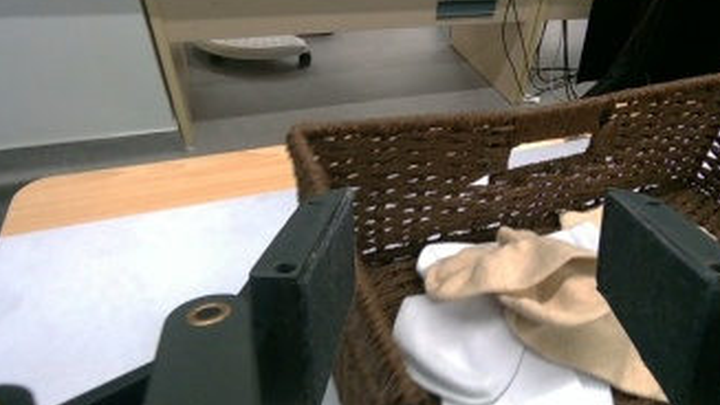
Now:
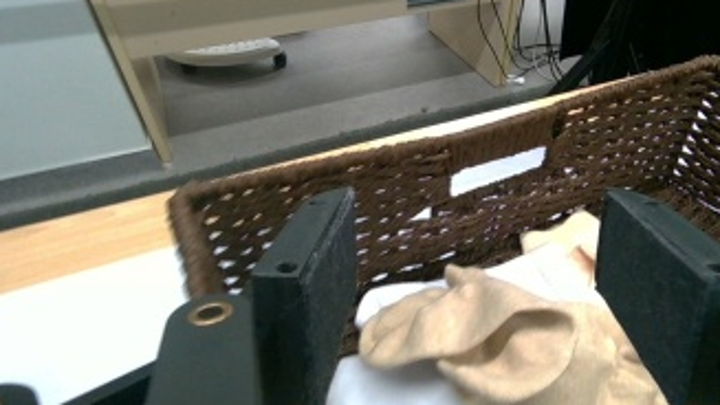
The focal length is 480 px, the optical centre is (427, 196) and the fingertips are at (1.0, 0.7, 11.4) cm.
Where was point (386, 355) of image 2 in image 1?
[453, 290]
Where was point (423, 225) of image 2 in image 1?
[482, 190]
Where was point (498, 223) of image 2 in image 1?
[542, 200]
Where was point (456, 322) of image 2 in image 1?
[515, 267]
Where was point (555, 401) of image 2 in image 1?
[597, 343]
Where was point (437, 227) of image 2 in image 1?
[492, 194]
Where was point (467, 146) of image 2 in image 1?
[529, 122]
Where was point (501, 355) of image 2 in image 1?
[554, 296]
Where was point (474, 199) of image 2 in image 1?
[526, 173]
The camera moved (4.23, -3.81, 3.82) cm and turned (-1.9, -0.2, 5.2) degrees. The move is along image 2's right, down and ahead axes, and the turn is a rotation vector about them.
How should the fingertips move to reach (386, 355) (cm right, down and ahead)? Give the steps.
Match in image 1: (453, 290)
Lens distortion: small
Corrected for the turn = (453, 290) rotated by (1.9, 0.2, -5.2) degrees = (462, 271)
Shift in y = 271 − 355 = -84 px
Pixels from centre = 271 − 196 = 75 px
Depth = (focal length × move down − pixels from centre × move ahead) ÷ shift = (480 × (-3.81) − 75 × 3.82) ÷ (-84) = (-1828.8 − 286.5) ÷ (-84) = -2115.3 ÷ (-84) = 25.2 cm
Right of the camera = (x − centre x) × depth ÷ focal length = (386 − 427) × 25.2 ÷ 480 = -2.2 cm
Down from the camera = (y − centre y) × depth ÷ focal length = (355 − 196) × 25.2 ÷ 480 = 8.3 cm
Offset = (right, down, depth) − fingertips = (-2.2, 8.3, 25.2) − (1.0, 0.7, 11.4) = (-3.2, 7.6, 13.8) cm
Between the fingers? no
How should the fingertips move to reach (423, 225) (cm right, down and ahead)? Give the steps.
Match in image 1: (482, 190)
Lens distortion: small
Corrected for the turn = (482, 190) rotated by (1.9, 0.2, -5.2) degrees = (482, 169)
Shift in x = 482 − 423 = 59 px
Pixels from centre = 482 − 427 = 55 px
Depth = (focal length × move right − pixels from centre × move ahead) ÷ shift = (480 × 4.23 − 55 × 3.82) ÷ 59 = (2030.4 − 210.1) ÷ 59 = 1820.3 ÷ 59 = 30.9 cm
Right of the camera = (x − centre x) × depth ÷ focal length = (423 − 427) × 30.9 ÷ 480 = -0.3 cm
Down from the camera = (y − centre y) × depth ÷ focal length = (225 − 196) × 30.9 ÷ 480 = 1.9 cm
Offset = (right, down, depth) − fingertips = (-0.3, 1.9, 30.9) − (1.0, 0.7, 11.4) = (-1.3, 1.2, 19.5) cm
Between the fingers? no
